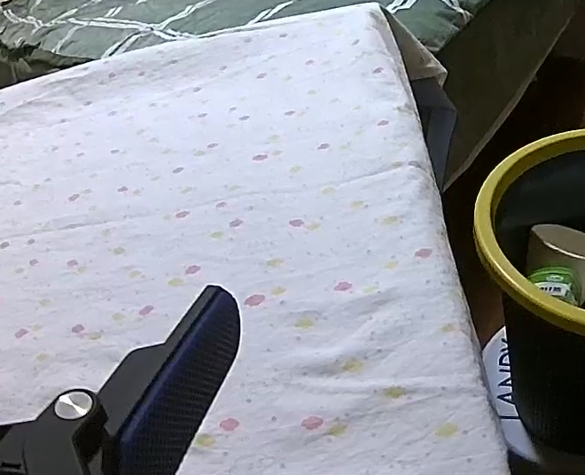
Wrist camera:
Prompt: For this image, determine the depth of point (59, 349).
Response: It's 31.9 cm away.

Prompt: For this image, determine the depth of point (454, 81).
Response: It's 108.9 cm away.

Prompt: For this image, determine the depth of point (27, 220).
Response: It's 44.0 cm away.

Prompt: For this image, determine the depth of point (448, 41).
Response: It's 101.7 cm away.

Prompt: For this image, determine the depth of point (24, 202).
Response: It's 46.5 cm away.

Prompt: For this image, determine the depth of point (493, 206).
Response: It's 39.9 cm away.

